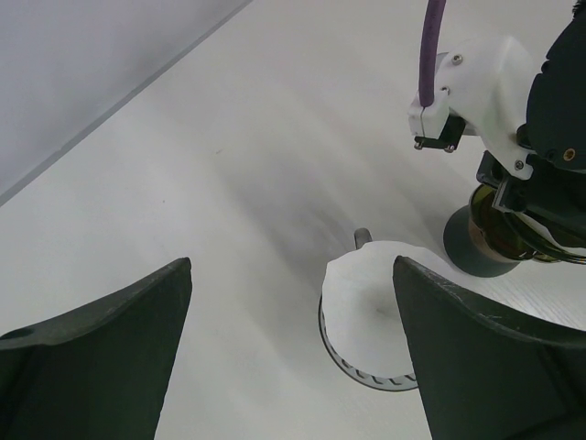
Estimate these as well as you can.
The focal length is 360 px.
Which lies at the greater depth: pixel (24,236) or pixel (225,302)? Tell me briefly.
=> Of pixel (24,236) and pixel (225,302), the one farther from the camera is pixel (24,236).
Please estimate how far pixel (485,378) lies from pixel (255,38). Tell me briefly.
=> The segment joining pixel (485,378) and pixel (255,38) has a length of 0.586m.
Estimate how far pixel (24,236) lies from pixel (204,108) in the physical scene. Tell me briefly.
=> The distance from pixel (204,108) to pixel (24,236) is 0.339m.
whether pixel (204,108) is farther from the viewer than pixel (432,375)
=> Yes
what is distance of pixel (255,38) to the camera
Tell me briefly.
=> Measured from the camera, pixel (255,38) is 0.557m away.
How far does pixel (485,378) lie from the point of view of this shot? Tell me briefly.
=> Pixel (485,378) has a depth from the camera of 0.078m.
